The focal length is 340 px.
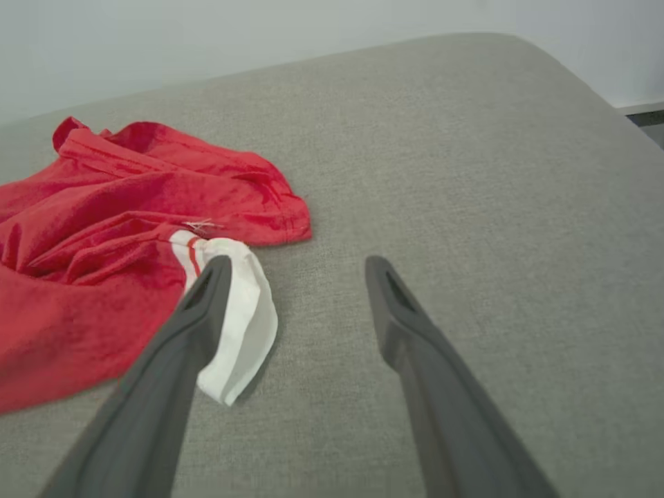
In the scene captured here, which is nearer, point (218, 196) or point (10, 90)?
point (218, 196)

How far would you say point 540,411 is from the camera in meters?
0.18

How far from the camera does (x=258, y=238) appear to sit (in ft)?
0.74

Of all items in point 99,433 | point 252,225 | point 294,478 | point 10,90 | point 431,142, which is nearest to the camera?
point 99,433

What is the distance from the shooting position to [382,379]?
0.20 m

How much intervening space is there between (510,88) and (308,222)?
0.27 metres

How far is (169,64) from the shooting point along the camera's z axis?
543 mm

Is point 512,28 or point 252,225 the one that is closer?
point 252,225

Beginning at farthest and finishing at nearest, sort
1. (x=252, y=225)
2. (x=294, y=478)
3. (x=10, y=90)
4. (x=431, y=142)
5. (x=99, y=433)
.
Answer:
(x=10, y=90), (x=431, y=142), (x=252, y=225), (x=294, y=478), (x=99, y=433)

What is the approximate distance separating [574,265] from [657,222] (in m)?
0.08

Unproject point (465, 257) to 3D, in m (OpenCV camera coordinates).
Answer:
(0.087, 0.005, 0.232)

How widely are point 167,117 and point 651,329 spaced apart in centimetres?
43.5

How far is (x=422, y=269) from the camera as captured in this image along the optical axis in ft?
0.75

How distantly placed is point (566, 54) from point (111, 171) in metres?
0.80

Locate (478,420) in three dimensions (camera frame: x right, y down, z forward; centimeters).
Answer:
(2.7, 3.2, 6.6)

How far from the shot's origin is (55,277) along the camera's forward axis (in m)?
0.19

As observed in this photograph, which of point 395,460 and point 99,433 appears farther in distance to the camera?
point 395,460

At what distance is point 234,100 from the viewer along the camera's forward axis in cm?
36.3

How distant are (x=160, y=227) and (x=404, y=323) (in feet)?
0.59

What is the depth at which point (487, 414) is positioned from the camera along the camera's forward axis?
67mm

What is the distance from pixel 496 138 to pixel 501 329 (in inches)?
6.86

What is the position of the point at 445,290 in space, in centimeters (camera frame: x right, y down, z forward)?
(7.0, 2.6, 22.0)

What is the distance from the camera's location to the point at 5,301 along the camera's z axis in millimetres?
171
